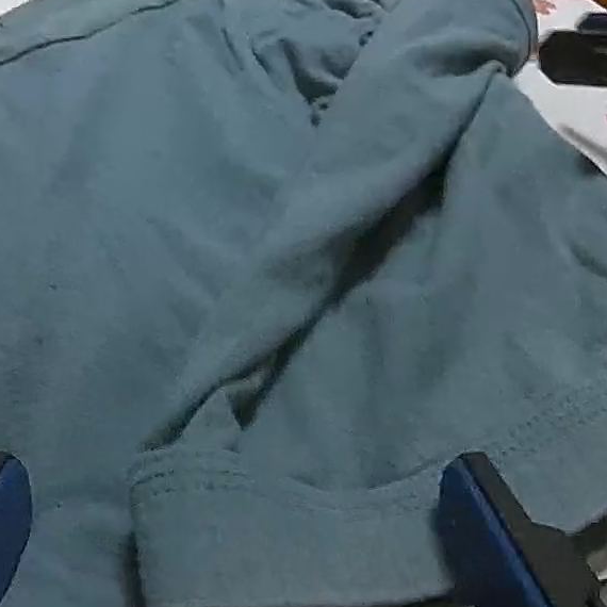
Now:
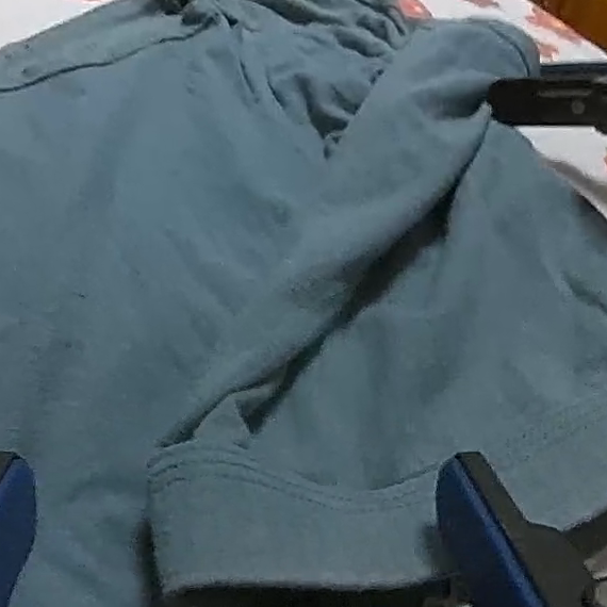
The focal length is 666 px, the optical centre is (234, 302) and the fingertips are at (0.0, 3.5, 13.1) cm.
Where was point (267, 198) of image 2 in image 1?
[253, 172]
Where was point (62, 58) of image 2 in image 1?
[37, 34]
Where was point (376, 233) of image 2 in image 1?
[367, 203]
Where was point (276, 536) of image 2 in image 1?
[270, 551]
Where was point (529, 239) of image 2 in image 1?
[532, 205]
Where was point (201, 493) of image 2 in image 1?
[190, 507]
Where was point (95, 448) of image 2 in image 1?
[72, 452]
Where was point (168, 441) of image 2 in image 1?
[153, 443]
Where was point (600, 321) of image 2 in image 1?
out of view
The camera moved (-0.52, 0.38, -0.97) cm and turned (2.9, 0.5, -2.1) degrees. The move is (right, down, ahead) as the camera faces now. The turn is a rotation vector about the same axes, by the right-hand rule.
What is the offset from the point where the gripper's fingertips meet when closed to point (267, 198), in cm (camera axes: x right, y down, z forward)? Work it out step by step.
In image 1: (253, 172)
Lens distortion: small
Corrected for the turn = (253, 172) rotated by (-2.9, -0.5, 2.1) degrees = (251, 207)
Shift in x = 251 - 267 = -16 px
Pixels from centre = 251 - 234 = 17 px
Depth = (focal length * move right - pixels from centre * move ahead) / shift = (666 * (-0.52) - 17 * (-0.97)) / (-16) = (-346.32 - (-16.49)) / (-16) = -329.83 / (-16) = 20.6 cm
Right of the camera = (x - centre x) * depth / focal length = (267 - 234) * 20.6 / 666 = 1.0 cm
Down from the camera = (y - centre y) * depth / focal length = (198 - 302) * 20.6 / 666 = -3.2 cm
Offset = (right, down, depth) - fingertips = (1.0, -3.2, 20.6) - (0.0, 3.5, 13.1) = (1.0, -6.7, 7.5) cm
Would the fingertips close on that exact spot? no
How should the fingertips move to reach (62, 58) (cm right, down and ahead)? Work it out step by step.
In image 1: (37, 34)
Lens distortion: too large to triangulate
Estimated depth ~ 24.8 cm
Right of the camera ~ -6.9 cm
Down from the camera ~ -9.8 cm
Offset = (right, down, depth) - fingertips = (-6.9, -9.8, 24.8) - (0.0, 3.5, 13.1) = (-6.9, -13.3, 11.7) cm
Would the fingertips close on that exact spot? no
